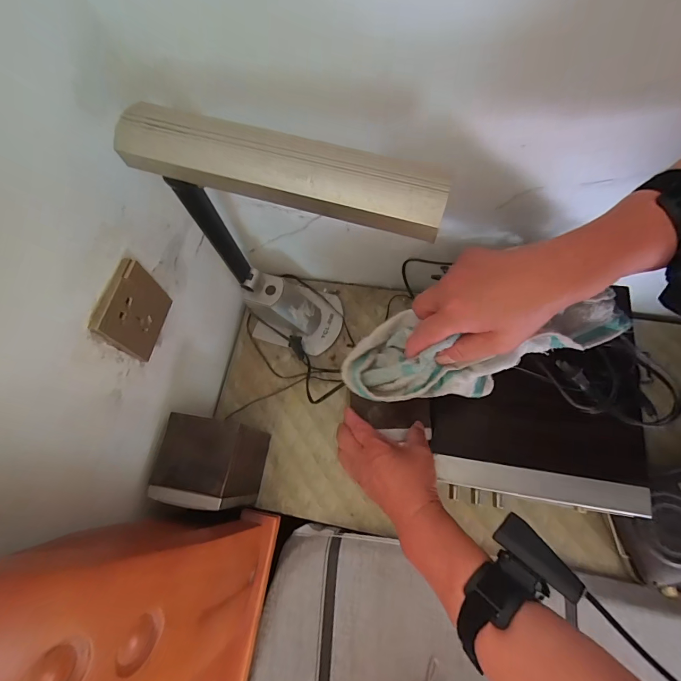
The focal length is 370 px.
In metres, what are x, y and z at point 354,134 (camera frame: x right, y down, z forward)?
(0.015, -0.216, 0.384)

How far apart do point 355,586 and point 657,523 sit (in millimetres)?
390

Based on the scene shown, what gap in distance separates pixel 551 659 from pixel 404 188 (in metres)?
0.336

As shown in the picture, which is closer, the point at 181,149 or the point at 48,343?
the point at 181,149

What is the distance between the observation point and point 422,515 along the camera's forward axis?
339mm

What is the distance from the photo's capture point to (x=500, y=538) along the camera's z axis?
1.027ft

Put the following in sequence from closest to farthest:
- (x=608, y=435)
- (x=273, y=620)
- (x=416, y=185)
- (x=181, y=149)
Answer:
(x=416, y=185) < (x=181, y=149) < (x=608, y=435) < (x=273, y=620)

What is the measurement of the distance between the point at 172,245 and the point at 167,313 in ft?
0.286

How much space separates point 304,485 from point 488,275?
1.413 ft

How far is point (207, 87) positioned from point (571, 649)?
55.3 centimetres

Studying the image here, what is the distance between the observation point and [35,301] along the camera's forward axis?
0.319m

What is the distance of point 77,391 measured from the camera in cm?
35.9

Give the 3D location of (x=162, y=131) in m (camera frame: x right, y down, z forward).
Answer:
(-0.143, -0.168, 0.295)

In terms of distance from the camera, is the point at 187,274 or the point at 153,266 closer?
the point at 153,266

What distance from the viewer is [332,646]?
0.455 metres

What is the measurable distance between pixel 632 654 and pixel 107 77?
0.843 m

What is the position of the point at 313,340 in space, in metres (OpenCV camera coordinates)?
(-0.048, 0.000, 0.638)

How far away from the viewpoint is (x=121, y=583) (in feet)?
0.841

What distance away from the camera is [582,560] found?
49.0 cm

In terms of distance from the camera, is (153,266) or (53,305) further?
(153,266)

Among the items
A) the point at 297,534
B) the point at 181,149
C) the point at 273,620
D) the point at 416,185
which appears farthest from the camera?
the point at 297,534

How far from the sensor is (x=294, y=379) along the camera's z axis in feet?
1.982

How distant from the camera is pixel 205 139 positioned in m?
0.290
